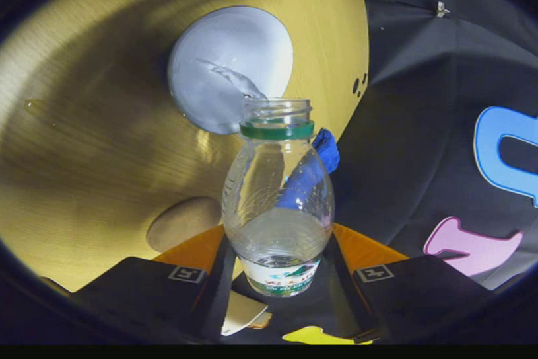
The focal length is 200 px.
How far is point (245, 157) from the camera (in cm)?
9.5
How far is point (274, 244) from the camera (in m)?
0.09
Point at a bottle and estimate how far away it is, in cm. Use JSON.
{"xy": [276, 193], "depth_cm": 9.1}
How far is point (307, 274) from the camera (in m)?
0.11
